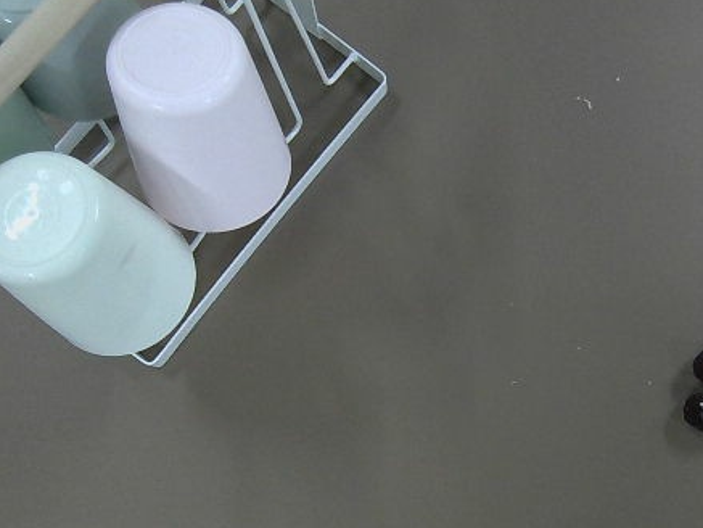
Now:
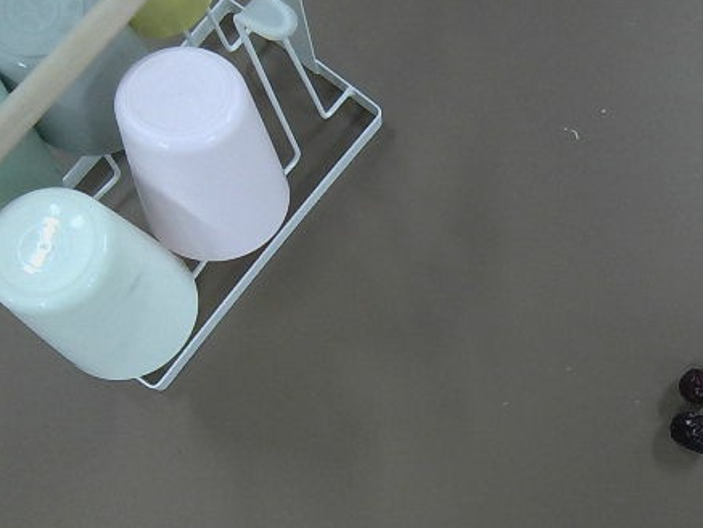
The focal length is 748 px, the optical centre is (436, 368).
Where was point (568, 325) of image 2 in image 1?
[579, 303]
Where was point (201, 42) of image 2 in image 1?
[199, 2]
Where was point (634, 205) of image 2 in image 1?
[649, 178]
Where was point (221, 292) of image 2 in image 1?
[220, 265]
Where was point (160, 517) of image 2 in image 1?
[156, 498]
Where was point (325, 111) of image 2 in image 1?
[328, 77]
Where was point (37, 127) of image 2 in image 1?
[25, 88]
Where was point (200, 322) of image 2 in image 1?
[198, 296]
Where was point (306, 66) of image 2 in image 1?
[308, 30]
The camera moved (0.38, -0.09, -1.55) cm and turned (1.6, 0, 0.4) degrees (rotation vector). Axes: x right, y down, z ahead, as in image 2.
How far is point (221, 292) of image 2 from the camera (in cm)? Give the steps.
In image 1: (220, 265)
Lens distortion: small
Without the rotation = (220, 265) rotated by (-1.6, 0, -0.4) degrees = (220, 288)
Disparity in y = 288 − 292 = -4 px, too small to triangulate
Estimated depth ≈ 47.2 cm
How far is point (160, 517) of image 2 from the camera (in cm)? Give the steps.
In image 1: (156, 498)
Lens distortion: small
Without the rotation = (156, 498) rotated by (-1.6, 0, -0.4) degrees = (156, 522)
Disparity in y = 522 − 517 = 5 px, too small to triangulate
Estimated depth ≈ 45.0 cm
